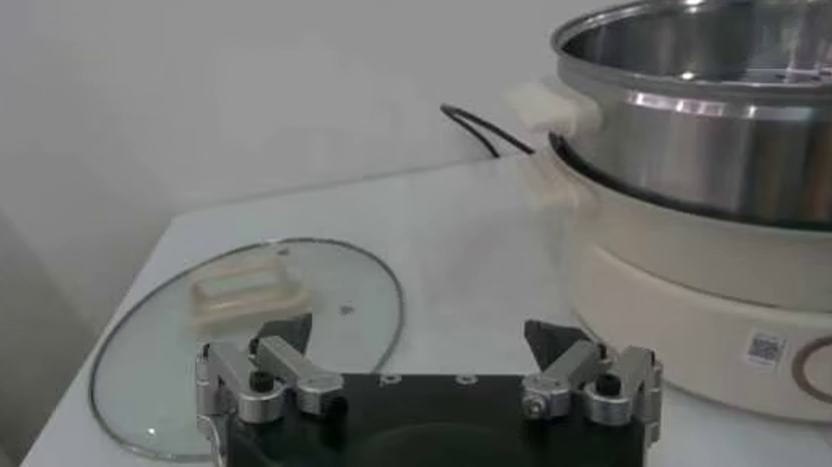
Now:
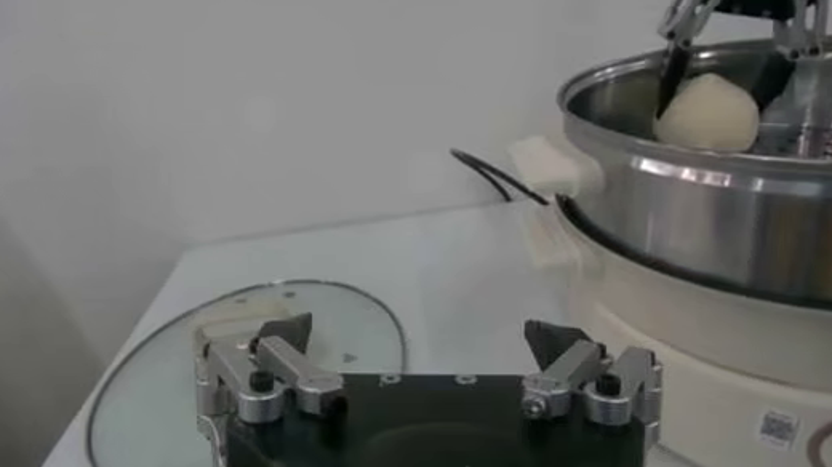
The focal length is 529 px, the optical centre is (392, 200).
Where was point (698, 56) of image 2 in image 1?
[687, 3]
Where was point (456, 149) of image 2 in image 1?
[447, 104]
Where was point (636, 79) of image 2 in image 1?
[626, 25]
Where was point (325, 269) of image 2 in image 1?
[318, 228]
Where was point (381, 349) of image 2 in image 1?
[379, 300]
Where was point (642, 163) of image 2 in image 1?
[637, 99]
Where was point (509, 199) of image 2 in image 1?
[498, 155]
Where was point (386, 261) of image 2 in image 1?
[379, 218]
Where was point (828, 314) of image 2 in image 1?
[814, 235]
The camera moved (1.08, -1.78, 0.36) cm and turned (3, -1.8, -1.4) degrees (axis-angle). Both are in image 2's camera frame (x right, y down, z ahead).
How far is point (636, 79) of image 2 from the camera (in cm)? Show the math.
Match in image 1: (626, 25)
Lens distortion: small
Corrected for the turn = (626, 25) rotated by (-3, 1.8, 1.4) degrees = (646, 59)
Disparity in y = 59 - 79 = -20 px
Pixels from centre = 59 - 200 = -141 px
Depth = (focal length * move down - pixels from centre * move ahead) / disparity = (529 * (-1.78) - (-141) * 0.36) / (-20) = (-941.62 - (-50.76)) / (-20) = -890.86 / (-20) = 44.5 cm
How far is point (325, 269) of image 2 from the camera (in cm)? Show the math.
Match in image 1: (318, 228)
Lens distortion: small
Corrected for the turn = (318, 228) rotated by (-3, 1.8, 1.4) degrees = (334, 254)
Disparity in y = 254 - 269 = -15 px
Pixels from centre = 254 - 200 = 54 px
Depth = (focal length * move down - pixels from centre * move ahead) / disparity = (529 * (-1.78) - 54 * 0.36) / (-15) = (-941.62 - 19.44) / (-15) = -961.06 / (-15) = 64.1 cm
